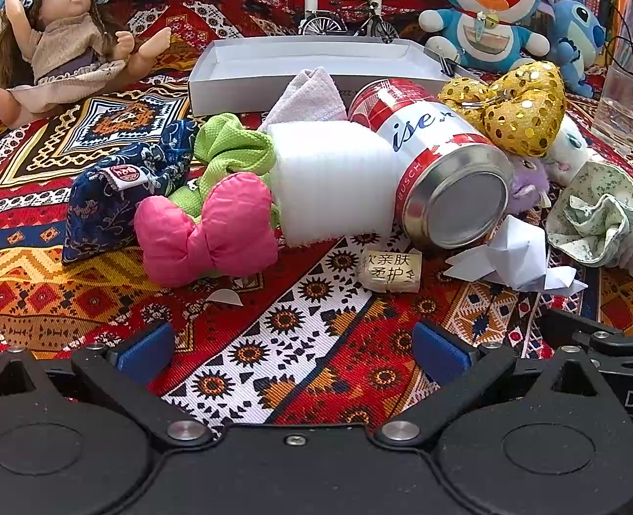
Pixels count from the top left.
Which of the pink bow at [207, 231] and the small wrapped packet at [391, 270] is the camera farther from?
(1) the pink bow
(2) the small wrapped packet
(2) the small wrapped packet
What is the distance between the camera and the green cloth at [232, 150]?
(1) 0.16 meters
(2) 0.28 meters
(1) 0.16 meters
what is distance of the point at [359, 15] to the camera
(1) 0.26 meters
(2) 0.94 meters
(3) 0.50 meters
(3) 0.50 meters
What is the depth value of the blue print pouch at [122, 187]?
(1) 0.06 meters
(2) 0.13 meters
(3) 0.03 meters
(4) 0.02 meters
(2) 0.13 meters
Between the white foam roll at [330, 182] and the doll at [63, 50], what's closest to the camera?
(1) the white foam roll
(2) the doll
(1) the white foam roll
